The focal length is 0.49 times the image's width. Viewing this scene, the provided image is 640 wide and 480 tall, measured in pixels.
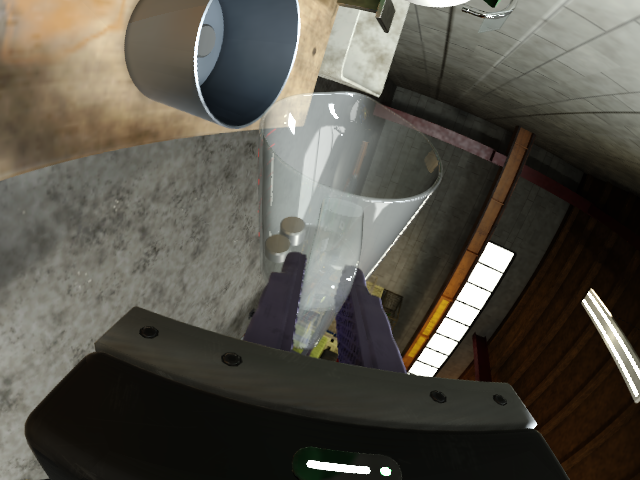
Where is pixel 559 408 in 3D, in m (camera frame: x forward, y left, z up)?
(3.688, -4.130, -2.906)

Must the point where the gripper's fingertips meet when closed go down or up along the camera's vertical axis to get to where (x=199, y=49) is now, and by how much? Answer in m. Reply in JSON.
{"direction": "up", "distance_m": 0.151}

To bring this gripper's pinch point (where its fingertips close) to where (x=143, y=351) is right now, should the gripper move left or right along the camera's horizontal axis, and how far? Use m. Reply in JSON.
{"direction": "left", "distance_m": 0.038}

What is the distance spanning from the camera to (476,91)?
3.195m

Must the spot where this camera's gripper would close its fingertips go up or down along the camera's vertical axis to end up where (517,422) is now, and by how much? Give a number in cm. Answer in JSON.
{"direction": "down", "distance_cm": 2.4}

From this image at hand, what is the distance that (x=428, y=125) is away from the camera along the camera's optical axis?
16.706 ft

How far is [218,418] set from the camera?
46 mm

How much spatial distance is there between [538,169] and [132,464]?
8234mm

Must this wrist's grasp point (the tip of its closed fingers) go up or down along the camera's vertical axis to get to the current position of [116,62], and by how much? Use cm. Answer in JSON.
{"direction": "up", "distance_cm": 13.2}

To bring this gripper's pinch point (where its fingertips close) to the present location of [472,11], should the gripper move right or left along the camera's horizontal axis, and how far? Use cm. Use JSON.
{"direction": "right", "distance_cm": 44.0}

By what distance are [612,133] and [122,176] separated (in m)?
3.276

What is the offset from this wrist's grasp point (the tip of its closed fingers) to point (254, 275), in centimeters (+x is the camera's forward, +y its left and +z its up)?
(295.2, 67.3, -34.2)

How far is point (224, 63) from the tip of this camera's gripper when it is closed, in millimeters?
191

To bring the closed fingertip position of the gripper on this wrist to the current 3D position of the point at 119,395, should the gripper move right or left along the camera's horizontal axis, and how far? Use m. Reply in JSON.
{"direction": "left", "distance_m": 0.036}

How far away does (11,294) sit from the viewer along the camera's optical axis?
2.386 ft

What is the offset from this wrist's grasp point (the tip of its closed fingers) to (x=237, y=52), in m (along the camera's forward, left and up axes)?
(0.033, 0.068, 0.176)

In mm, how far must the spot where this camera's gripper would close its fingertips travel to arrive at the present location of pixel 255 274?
3060

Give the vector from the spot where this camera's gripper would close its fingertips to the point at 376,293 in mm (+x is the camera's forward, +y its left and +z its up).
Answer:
(8164, -1546, -1442)

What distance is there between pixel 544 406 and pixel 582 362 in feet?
3.704

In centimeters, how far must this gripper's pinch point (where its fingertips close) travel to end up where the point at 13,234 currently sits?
116.2
